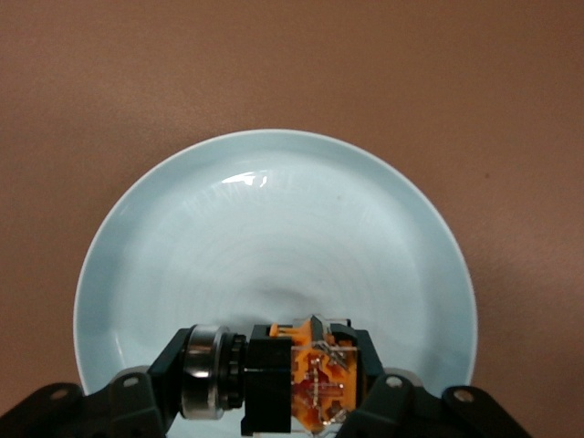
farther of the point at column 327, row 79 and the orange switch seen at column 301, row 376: point at column 327, row 79
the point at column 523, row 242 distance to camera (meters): 0.18
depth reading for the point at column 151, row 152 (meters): 0.18
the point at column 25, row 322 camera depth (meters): 0.19
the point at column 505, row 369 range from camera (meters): 0.18
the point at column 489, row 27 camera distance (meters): 0.17
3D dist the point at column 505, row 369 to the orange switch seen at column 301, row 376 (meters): 0.12
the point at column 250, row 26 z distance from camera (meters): 0.18
